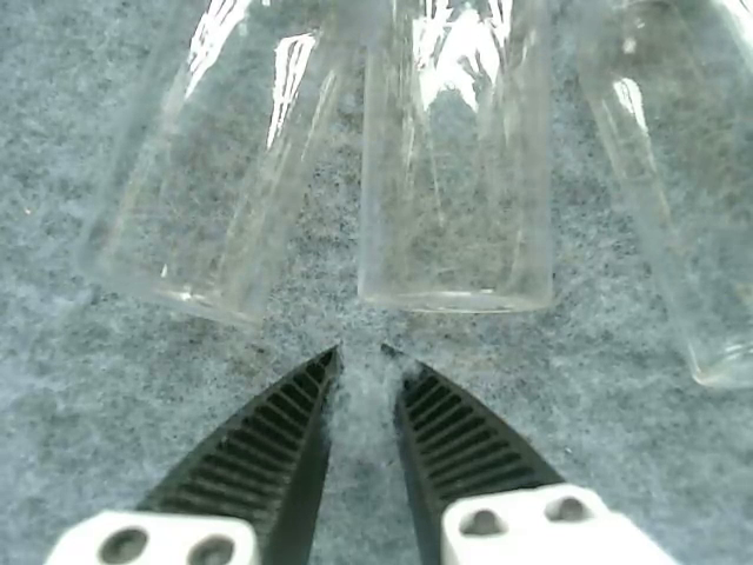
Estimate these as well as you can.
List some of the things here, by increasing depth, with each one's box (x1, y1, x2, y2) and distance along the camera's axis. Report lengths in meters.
clear plastic cup: [580, 0, 753, 387]; 0.136 m
clear plastic cup: [359, 0, 553, 312]; 0.136 m
clear plastic cup: [80, 0, 347, 324]; 0.139 m

